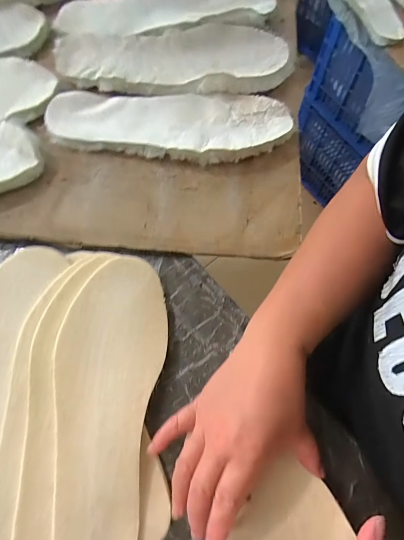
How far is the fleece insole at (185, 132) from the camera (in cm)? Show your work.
Edge pixels: (45, 124), (295, 131)
Real size ≈ 28.4 cm
Size in the image = √((295 − 45)² + (131 − 124)²) = 250 px
Focal length ≈ 350 px
Distance = focal length × real size ÷ size in the image = 350 × 28.4 ÷ 250 = 39.8 cm
